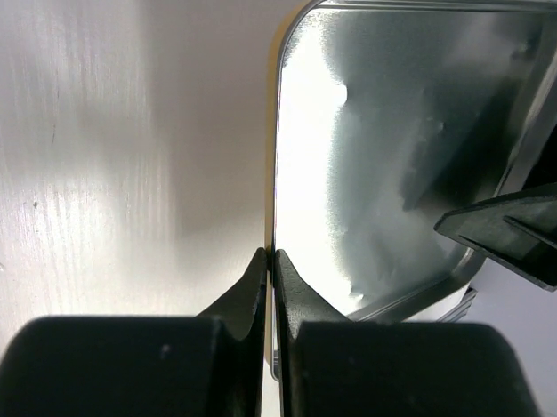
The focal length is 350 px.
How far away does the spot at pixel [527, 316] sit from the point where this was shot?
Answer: Approximately 81.6 cm.
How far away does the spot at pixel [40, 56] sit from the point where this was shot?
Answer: Approximately 13.2 cm.
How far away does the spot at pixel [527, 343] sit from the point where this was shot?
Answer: Approximately 82.3 cm.
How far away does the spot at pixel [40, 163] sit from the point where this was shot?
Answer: Approximately 14.7 cm.
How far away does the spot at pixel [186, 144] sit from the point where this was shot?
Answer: Approximately 18.8 cm.
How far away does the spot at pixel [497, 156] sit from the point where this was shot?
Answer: Approximately 22.2 cm.
